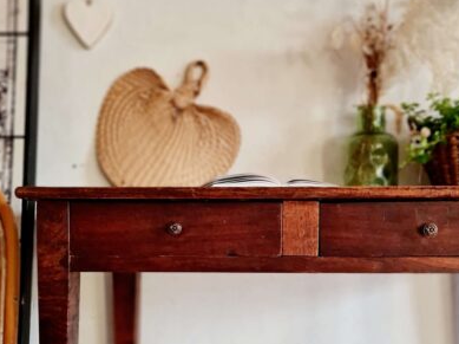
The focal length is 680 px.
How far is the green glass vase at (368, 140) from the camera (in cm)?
155.8
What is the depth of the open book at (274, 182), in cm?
125.5
